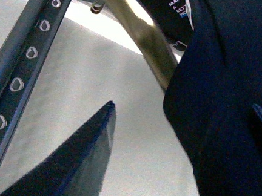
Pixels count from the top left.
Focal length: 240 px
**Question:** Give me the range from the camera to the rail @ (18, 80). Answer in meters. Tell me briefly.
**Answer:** Around 0.361 metres.

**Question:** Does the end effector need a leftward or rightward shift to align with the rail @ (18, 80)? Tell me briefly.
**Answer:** The answer is left.

